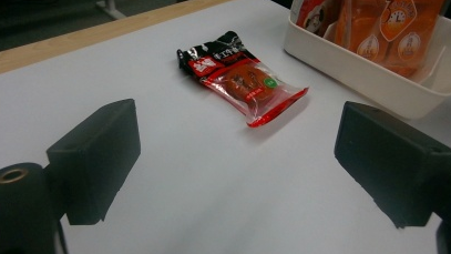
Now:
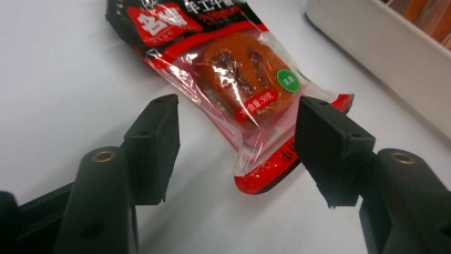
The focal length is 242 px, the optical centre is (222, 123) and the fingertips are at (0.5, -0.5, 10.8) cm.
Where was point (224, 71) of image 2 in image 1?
[236, 82]
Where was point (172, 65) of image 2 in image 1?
[212, 83]
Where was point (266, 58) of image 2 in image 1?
[258, 74]
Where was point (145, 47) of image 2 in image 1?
[199, 77]
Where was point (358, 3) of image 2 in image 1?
[309, 39]
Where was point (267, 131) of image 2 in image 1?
[262, 107]
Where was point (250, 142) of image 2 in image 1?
[252, 110]
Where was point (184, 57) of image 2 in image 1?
[217, 78]
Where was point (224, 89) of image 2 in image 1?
[237, 89]
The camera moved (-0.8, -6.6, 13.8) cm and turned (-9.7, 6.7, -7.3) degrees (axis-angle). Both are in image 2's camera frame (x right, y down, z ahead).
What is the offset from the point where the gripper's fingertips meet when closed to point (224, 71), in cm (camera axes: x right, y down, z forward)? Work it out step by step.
Same point in image 1: (236, 82)
Lens distortion: small
With the camera's turn undone = (236, 82) rotated by (9.7, -6.7, 7.3) degrees = (216, 39)
Shift in y = 39 − 71 = -32 px
Pixels from centre = 39 − 123 = -84 px
Depth = (focal length × move down − pixels from centre × move ahead) / shift = (242 × (-6.6) − (-84) × 13.8) / (-32) = (-1597.2 − (-1159.2)) / (-32) = -438 / (-32) = 13.7 cm
Right of the camera = (x − centre x) × depth / focal length = (224 − 222) × 13.7 / 242 = 0.1 cm
Down from the camera = (y − centre y) × depth / focal length = (71 − 123) × 13.7 / 242 = -2.9 cm
From the fingertips = (right, down, depth) − fingertips = (0.1, -2.9, 13.7) − (0.5, -0.5, 10.8) = (-0.4, -2.4, 2.9) cm
If I closed now, would that point be between the fingertips? no
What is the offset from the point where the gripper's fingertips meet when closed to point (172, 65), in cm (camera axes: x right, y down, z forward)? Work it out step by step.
Same point in image 1: (212, 83)
Lens distortion: small
With the camera's turn undone = (212, 83) rotated by (9.7, -6.7, 7.3) degrees = (191, 36)
Shift in y = 36 − 65 = -29 px
Pixels from centre = 36 − 123 = -87 px
Depth = (focal length × move down − pixels from centre × move ahead) / shift = (242 × (-6.6) − (-87) × 13.8) / (-29) = (-1597.2 − (-1200.6)) / (-29) = -396.6 / (-29) = 13.7 cm
Right of the camera = (x − centre x) × depth / focal length = (172 − 222) × 13.7 / 242 = -2.8 cm
Down from the camera = (y − centre y) × depth / focal length = (65 − 123) × 13.7 / 242 = -3.3 cm
From the fingertips = (right, down, depth) − fingertips = (-2.8, -3.3, 13.7) − (0.5, -0.5, 10.8) = (-3.3, -2.8, 2.9) cm
If I closed now, would that point be between the fingertips? no
